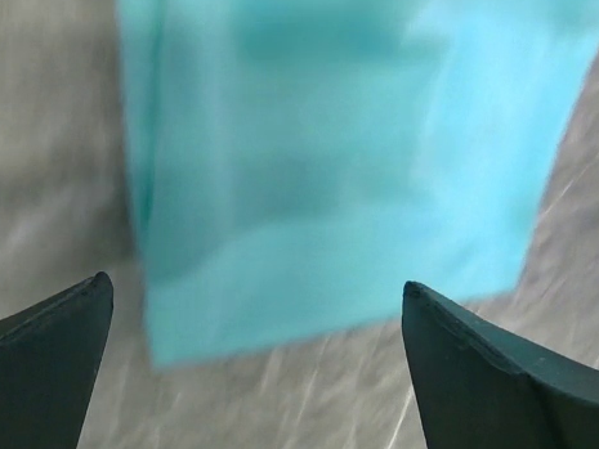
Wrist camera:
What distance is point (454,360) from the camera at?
~10.6 centimeters.
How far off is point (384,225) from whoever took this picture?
~25.9 centimeters.
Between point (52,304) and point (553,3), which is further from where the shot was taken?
Point (553,3).
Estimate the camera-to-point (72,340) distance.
~11.9 centimeters.
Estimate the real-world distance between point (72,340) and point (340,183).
~14.8 centimeters.
